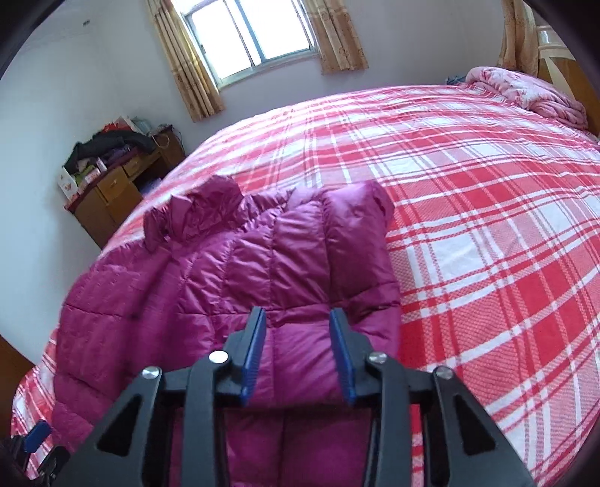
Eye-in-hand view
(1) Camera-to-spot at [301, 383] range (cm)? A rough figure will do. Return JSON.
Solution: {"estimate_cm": 11}
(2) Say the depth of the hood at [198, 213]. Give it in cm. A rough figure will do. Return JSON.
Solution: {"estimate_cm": 29}
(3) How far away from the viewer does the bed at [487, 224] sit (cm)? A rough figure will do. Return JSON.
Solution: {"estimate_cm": 16}
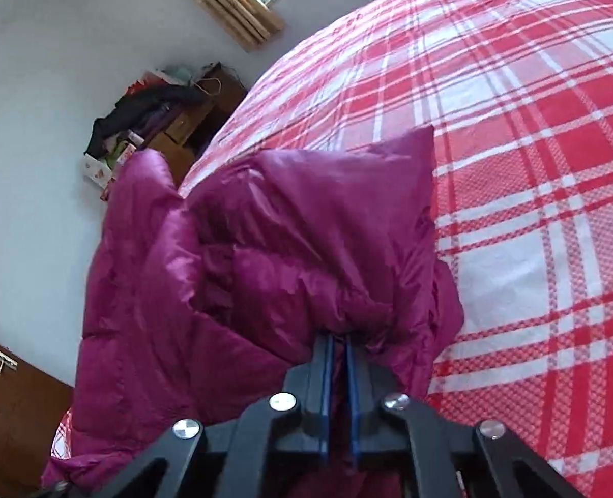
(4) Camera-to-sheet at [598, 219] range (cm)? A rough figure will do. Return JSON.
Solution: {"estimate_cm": 9}
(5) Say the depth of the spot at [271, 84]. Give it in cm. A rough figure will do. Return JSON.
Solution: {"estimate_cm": 66}
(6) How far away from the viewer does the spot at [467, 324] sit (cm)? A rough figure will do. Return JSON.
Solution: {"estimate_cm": 12}
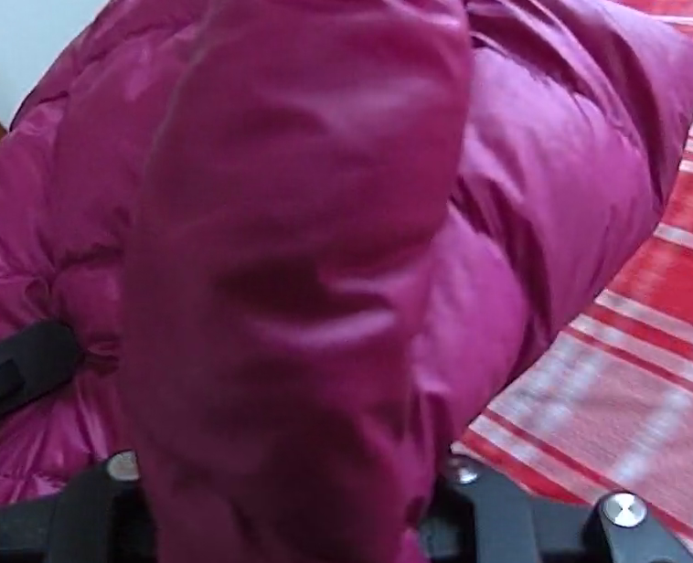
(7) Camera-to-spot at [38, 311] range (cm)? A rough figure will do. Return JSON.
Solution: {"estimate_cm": 18}
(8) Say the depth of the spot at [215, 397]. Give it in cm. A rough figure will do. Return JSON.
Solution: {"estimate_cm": 6}
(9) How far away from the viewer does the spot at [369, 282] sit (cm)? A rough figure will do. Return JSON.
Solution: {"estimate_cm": 7}
